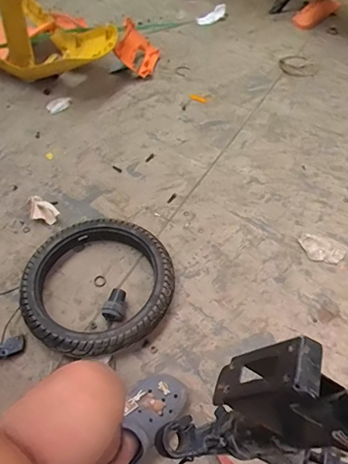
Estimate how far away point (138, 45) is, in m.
1.519
